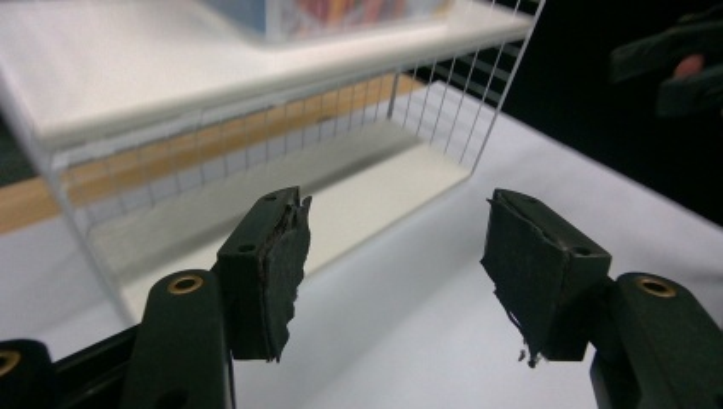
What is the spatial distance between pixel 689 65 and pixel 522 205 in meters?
0.30

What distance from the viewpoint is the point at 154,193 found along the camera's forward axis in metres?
0.37

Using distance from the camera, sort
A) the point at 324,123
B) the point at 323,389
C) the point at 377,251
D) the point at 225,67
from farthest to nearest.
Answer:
the point at 324,123 → the point at 377,251 → the point at 323,389 → the point at 225,67

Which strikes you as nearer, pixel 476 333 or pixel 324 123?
pixel 476 333

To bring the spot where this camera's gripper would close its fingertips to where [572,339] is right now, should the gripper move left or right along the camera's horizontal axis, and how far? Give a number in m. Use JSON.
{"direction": "right", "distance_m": 0.033}

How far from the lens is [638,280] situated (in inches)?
2.58

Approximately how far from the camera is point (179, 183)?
386 mm

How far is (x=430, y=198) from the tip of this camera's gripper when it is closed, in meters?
0.33

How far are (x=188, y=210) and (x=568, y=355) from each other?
354mm

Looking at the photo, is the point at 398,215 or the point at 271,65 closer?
the point at 271,65

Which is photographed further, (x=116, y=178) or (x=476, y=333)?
(x=116, y=178)

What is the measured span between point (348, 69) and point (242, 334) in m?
0.18

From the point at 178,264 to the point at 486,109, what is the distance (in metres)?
0.54

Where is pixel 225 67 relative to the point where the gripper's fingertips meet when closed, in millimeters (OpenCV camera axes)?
(-81, -74, 82)

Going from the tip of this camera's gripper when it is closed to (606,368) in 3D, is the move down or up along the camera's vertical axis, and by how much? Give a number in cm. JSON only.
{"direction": "down", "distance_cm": 2.7}

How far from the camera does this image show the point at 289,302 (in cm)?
8.9

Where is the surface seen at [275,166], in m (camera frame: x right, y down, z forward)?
(-0.100, -0.045, 0.428)

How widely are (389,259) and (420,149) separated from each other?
7.39 inches

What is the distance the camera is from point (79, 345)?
0.885 feet

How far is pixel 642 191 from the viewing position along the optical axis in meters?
0.52

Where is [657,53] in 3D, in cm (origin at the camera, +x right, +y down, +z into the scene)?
(22.2, -11.4, 27.6)

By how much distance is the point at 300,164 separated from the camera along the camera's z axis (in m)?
0.44

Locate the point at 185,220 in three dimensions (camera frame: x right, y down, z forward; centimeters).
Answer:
(-16.7, 1.5, 35.0)

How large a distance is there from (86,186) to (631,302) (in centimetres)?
45.4

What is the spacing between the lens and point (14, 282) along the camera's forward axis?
0.977 feet

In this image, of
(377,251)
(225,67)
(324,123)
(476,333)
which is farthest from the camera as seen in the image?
(324,123)

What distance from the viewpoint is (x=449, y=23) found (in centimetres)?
30.7
